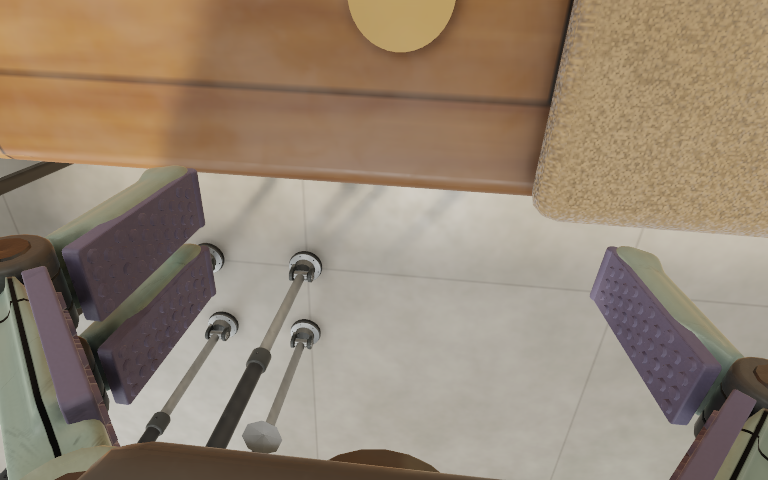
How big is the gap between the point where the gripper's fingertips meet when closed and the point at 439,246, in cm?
107.5

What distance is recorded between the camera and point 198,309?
133 mm

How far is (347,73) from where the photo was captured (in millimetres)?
262

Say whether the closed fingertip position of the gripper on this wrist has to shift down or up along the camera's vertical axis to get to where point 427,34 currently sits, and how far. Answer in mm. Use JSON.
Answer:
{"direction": "up", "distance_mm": 120}

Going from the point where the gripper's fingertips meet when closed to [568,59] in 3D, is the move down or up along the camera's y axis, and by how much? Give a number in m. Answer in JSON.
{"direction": "up", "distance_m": 0.099}

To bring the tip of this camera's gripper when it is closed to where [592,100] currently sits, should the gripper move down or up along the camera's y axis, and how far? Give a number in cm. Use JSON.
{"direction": "up", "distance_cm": 7.7}

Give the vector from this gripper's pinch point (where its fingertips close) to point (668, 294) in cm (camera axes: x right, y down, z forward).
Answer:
(6.4, 0.9, -2.9)

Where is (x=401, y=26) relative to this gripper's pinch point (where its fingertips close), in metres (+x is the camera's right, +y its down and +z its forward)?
(0.005, -0.124, 0.109)

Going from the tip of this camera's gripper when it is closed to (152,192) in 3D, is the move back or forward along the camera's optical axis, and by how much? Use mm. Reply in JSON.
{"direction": "back", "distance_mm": 25}

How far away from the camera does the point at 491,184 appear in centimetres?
28.8

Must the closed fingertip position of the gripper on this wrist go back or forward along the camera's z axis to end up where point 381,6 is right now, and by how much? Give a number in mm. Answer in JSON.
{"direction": "forward", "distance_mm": 106}

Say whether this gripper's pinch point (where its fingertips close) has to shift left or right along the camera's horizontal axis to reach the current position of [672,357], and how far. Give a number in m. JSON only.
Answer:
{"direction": "right", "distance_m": 0.058}

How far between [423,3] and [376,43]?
0.109 ft

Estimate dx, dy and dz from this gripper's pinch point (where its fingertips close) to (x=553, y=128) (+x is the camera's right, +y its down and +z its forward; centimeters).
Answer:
(9.1, -6.7, 10.9)

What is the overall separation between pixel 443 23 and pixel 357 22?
0.049m

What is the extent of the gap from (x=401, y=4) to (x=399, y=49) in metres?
0.023

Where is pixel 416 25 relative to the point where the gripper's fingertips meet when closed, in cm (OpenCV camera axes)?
(1.3, -12.5, 10.8)

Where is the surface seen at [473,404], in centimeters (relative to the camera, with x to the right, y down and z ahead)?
(30.8, 56.7, 147.5)

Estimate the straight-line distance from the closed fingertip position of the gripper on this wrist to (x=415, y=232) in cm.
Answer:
105.4

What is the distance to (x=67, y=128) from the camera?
29.7 cm
